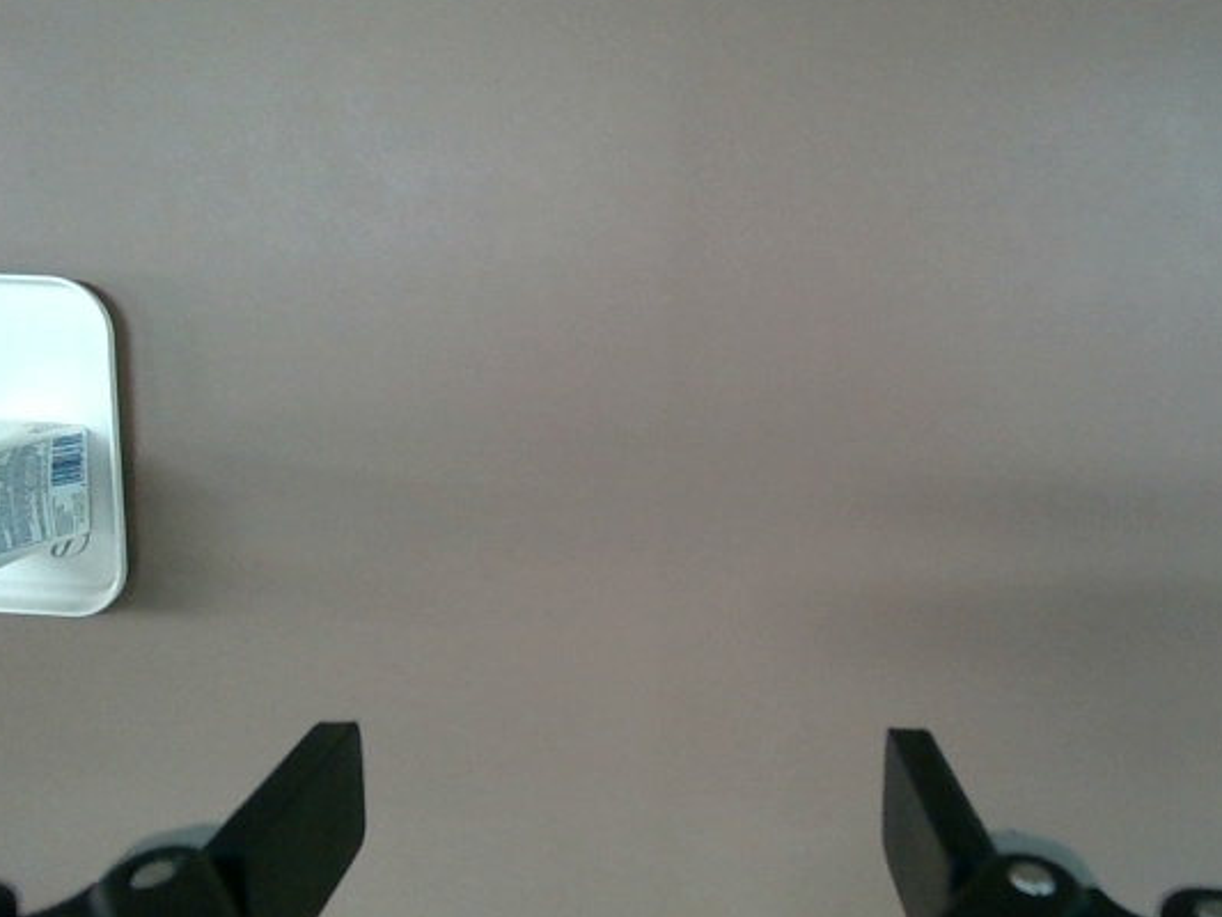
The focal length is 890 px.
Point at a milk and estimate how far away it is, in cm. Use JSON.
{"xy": [12, 496], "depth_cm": 51.1}
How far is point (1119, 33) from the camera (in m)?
0.507
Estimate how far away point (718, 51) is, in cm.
51.7
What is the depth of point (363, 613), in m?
0.578
